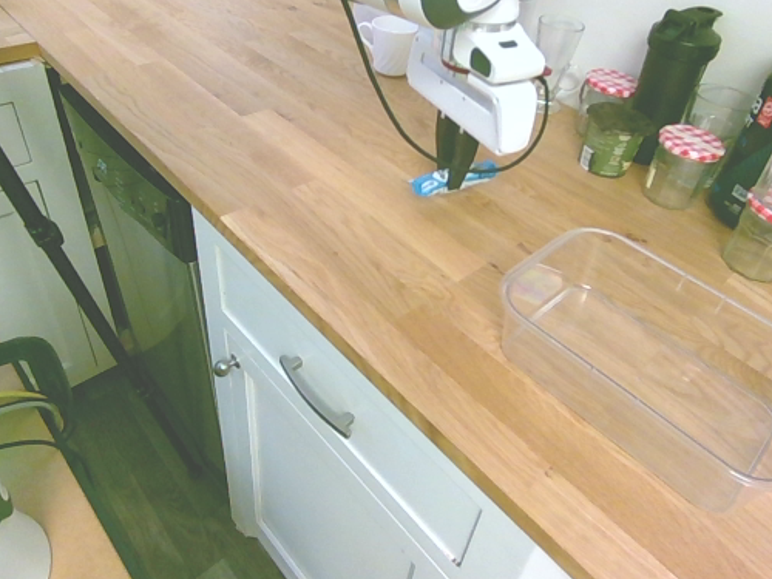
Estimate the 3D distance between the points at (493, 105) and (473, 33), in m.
0.07
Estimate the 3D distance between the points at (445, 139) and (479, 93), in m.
0.10
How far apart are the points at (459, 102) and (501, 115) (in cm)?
7.9
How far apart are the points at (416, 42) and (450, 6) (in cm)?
20.4
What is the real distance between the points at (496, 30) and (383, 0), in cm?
12.5
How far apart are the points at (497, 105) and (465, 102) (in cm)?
6.5
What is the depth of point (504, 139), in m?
0.61
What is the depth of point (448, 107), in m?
0.68
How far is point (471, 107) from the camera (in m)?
0.64
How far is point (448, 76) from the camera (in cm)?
67.1
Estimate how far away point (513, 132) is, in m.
0.61
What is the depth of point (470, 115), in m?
0.65
